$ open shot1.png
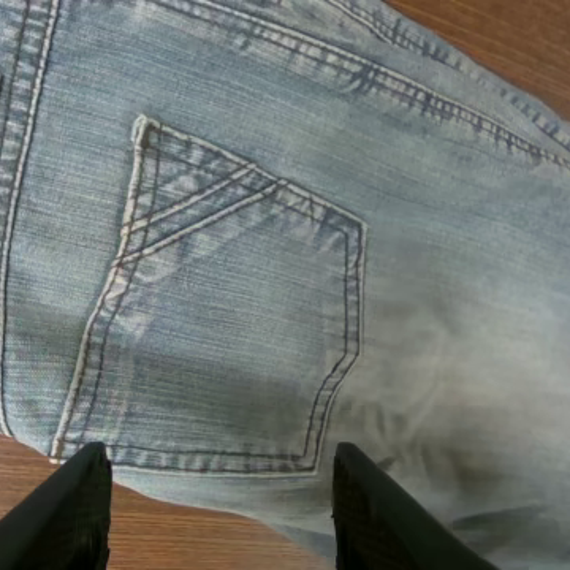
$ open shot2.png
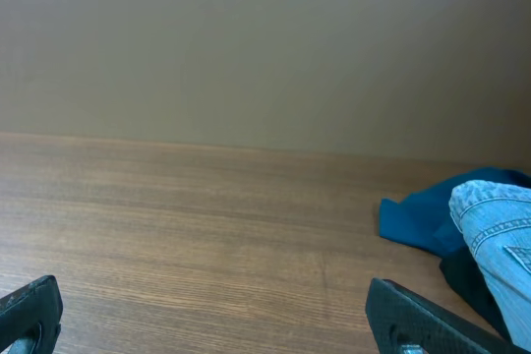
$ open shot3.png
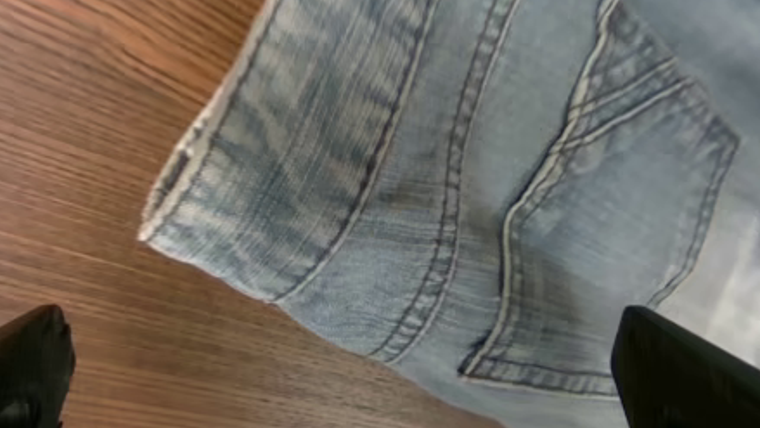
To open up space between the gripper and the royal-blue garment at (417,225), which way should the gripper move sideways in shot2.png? Left.
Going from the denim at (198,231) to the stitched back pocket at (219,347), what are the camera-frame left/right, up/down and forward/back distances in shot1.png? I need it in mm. 8 millimeters right / 49 millimeters down / 12 millimeters forward.
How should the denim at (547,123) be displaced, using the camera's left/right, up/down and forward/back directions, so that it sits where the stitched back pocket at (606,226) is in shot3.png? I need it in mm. 33 millimeters right / 37 millimeters down / 32 millimeters forward.
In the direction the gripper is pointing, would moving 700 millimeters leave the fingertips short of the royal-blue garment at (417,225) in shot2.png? No.
